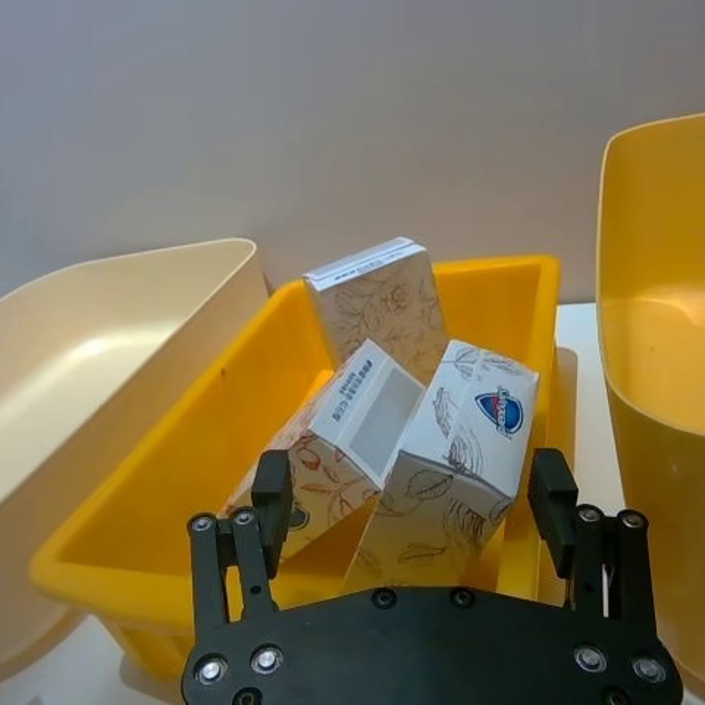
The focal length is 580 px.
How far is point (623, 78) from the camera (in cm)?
33.6
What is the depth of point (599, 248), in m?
0.213
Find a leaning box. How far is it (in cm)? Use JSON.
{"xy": [456, 447], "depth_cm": 16.3}
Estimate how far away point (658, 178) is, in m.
0.351
